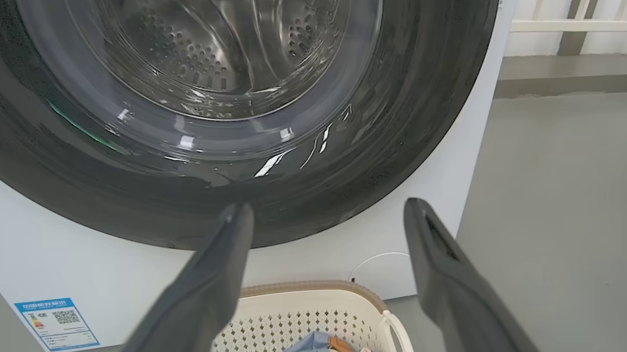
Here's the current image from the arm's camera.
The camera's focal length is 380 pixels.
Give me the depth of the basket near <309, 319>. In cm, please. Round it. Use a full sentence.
From the viewpoint of this photo, the basket near <309, 319> is 50 centimetres away.
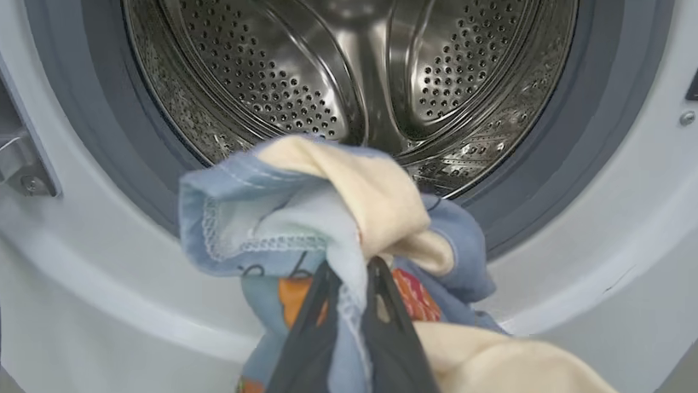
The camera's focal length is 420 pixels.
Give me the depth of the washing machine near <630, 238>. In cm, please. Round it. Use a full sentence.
From the viewpoint of this photo, the washing machine near <630, 238> is 28 centimetres away.
